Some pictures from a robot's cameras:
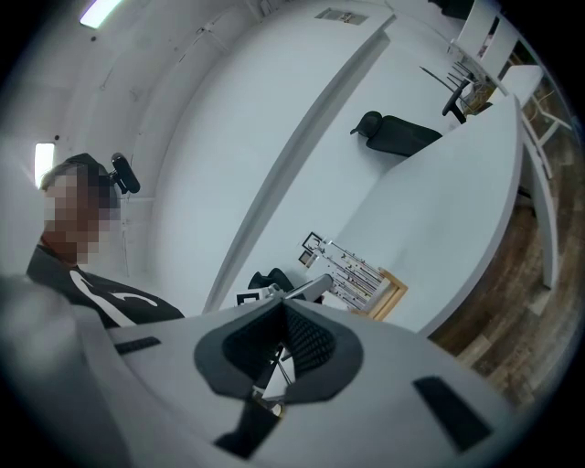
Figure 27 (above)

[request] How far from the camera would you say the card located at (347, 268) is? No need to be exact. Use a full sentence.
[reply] The camera is separated from the card located at (347, 268) by 251 mm.
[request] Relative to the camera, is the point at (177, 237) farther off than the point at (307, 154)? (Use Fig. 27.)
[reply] yes
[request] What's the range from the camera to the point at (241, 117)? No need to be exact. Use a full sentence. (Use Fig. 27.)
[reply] Measured from the camera, the point at (241, 117) is 976 mm away.
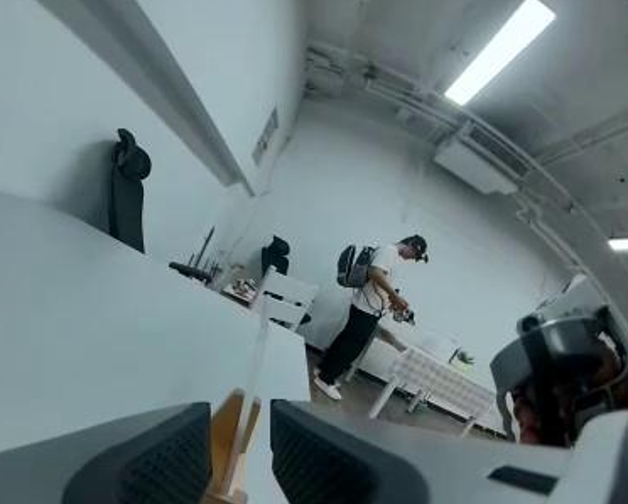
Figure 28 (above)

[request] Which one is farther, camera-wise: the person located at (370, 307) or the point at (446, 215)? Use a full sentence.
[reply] Out of the person located at (370, 307) and the point at (446, 215), the one further from the camera is the point at (446, 215).
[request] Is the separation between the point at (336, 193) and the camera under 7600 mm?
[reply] yes
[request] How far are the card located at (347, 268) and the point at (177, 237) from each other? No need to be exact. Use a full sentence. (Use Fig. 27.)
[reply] From the card located at (347, 268) to the point at (177, 237) it is 1989 mm.
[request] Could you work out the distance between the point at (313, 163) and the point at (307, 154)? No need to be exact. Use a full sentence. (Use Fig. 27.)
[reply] The segment joining the point at (313, 163) and the point at (307, 154) has a length of 84 mm.
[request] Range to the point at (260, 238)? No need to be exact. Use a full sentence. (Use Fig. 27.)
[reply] The depth of the point at (260, 238) is 1262 mm.
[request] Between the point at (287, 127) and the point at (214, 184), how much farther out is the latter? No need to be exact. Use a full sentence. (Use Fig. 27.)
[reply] Compared with the point at (287, 127), the point at (214, 184) is farther from the lens by 284 mm.
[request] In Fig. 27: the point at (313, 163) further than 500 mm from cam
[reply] yes
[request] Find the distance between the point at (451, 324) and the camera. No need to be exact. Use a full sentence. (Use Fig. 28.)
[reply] The camera sees the point at (451, 324) at a depth of 3140 mm.
